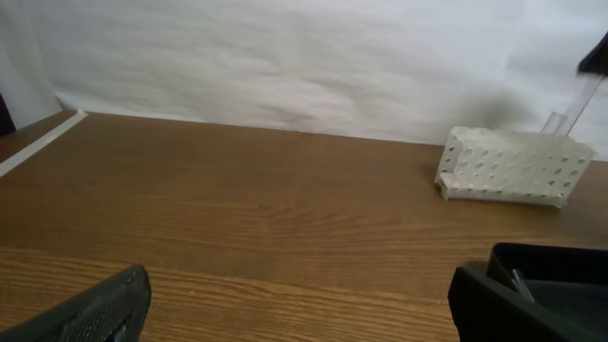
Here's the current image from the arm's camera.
Quick one: depth of the rack located at (x=513, y=165)?
approximately 433 mm
Work out how far the white wall located at (x=286, y=57) is from the camera's viewpoint.
approximately 568 mm
Depth to the spot at pixel (x=137, y=225), please.
approximately 367 mm
Give the range difference of the spot at pixel (x=434, y=233) relative to the spot at pixel (x=244, y=303).
approximately 102 mm
What distance is the spot at pixel (x=432, y=44) from the camera at?
approximately 534 mm
Range to the spot at pixel (x=101, y=102)?
approximately 655 mm
Could you estimate how much farther the spot at pixel (x=134, y=73) is from the camera than the spot at pixel (x=373, y=226)?
approximately 223 mm
In three-dimensional space, how far apart are the rack located at (x=513, y=165) and the white wall located at (x=286, y=57)?
approximately 407 mm
